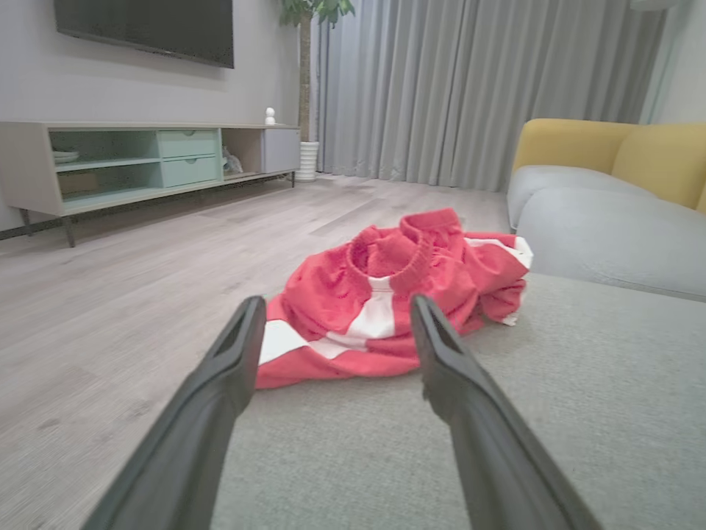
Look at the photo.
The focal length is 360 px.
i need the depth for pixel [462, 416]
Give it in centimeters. 7.2 centimeters.
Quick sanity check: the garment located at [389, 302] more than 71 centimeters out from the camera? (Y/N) N.
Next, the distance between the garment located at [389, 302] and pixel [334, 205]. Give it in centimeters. 242.0 centimeters.
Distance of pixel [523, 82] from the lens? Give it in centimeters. 339.5 centimeters.
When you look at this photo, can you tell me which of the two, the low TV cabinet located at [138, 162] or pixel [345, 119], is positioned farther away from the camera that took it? Pixel [345, 119].
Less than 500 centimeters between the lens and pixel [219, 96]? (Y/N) Y.
